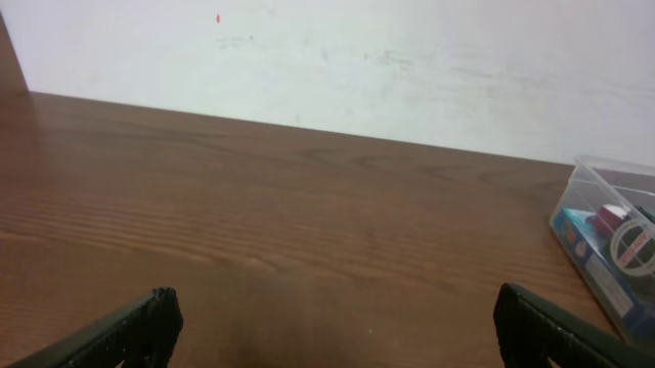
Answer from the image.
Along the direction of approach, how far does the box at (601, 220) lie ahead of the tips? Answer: About 9.3 inches, forward only.
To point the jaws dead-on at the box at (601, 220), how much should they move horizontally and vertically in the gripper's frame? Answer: The gripper should go 11.6 inches right and 4.7 inches down.
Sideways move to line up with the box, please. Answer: Just about 11.6 inches right.
